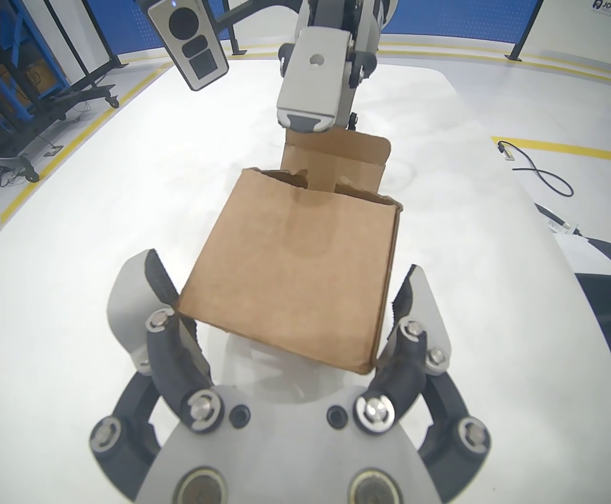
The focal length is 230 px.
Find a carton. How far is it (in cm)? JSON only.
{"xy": [295, 267], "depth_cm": 10.3}
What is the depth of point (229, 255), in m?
0.107
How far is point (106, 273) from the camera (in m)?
0.197
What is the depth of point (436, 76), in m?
0.431
